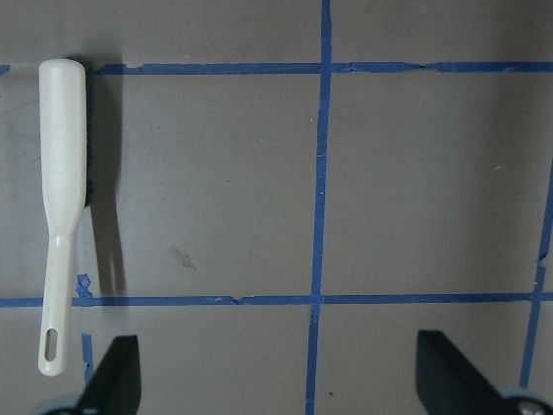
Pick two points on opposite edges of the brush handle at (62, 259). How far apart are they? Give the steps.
Physical size: about 26.9 cm
Edges: (62, 371), (63, 59)
Apparent size = sqrt((63 - 62)^2 + (371 - 59)^2) = 312 px
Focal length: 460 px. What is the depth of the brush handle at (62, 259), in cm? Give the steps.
Depth = focal length * physical size / apparent size = 460 * 26.9 / 312 = 39.7 cm
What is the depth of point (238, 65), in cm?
43.6
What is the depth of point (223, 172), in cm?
45.8
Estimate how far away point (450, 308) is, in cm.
48.9
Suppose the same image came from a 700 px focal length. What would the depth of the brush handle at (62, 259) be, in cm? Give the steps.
Depth = focal length * physical size / apparent size = 700 * 26.9 / 312 = 60.4 cm
